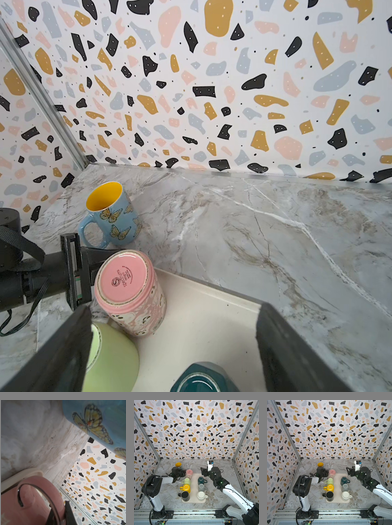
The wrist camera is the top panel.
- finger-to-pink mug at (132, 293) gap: 243 mm
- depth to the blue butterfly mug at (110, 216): 471 mm
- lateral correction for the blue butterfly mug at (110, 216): left
